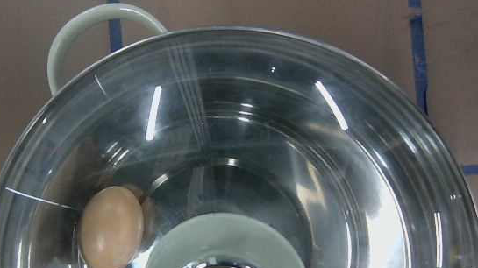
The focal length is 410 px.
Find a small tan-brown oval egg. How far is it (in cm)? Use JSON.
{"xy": [110, 233], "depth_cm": 25.8}
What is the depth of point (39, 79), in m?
0.338
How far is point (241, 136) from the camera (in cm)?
26.0
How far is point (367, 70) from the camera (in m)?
0.188
